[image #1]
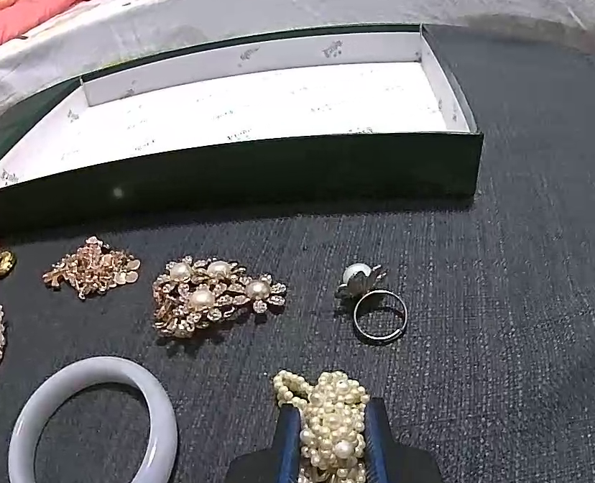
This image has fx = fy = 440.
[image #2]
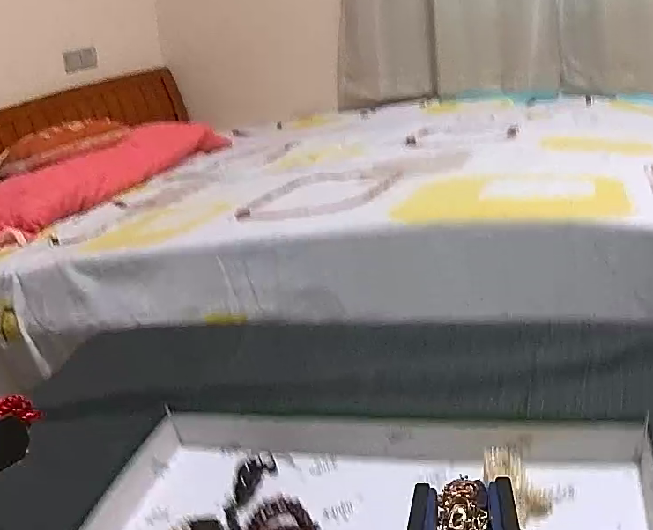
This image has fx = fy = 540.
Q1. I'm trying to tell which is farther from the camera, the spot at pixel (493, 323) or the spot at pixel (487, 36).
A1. The spot at pixel (487, 36)

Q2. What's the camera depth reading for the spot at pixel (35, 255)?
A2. 95.2 centimeters

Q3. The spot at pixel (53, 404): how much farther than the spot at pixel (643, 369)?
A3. 16.2 centimeters

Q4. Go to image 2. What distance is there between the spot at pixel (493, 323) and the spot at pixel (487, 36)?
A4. 150.3 centimeters

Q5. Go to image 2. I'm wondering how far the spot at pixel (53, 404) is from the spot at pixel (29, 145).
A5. 119.3 centimeters

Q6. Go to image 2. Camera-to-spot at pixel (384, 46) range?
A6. 186.0 centimeters

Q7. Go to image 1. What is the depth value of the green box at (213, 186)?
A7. 21.2 centimeters

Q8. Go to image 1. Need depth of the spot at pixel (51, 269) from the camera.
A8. 21.1 centimeters

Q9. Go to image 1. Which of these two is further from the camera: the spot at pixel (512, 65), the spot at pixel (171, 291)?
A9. The spot at pixel (512, 65)

